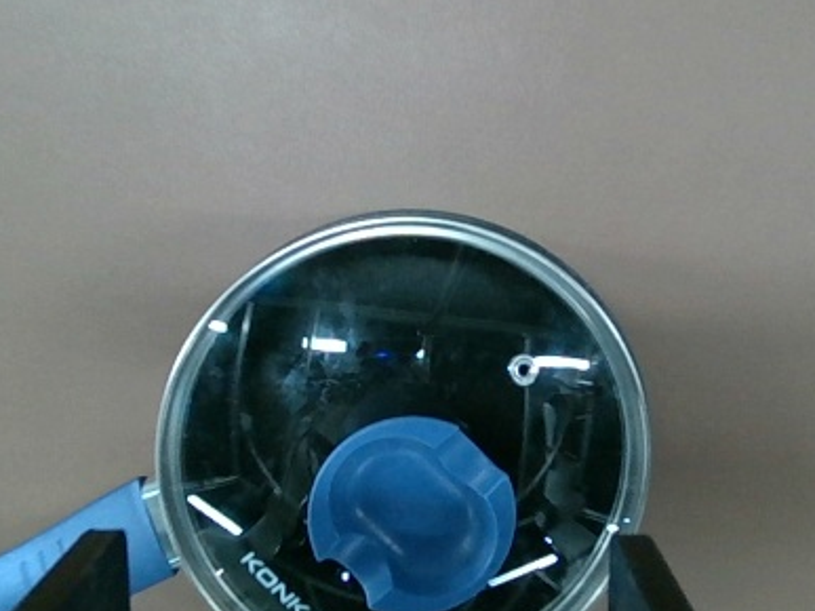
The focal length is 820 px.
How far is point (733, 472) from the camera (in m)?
0.382
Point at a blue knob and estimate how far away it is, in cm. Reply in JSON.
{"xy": [407, 517], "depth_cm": 24.3}
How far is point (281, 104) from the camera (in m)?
0.353
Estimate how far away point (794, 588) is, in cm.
39.0
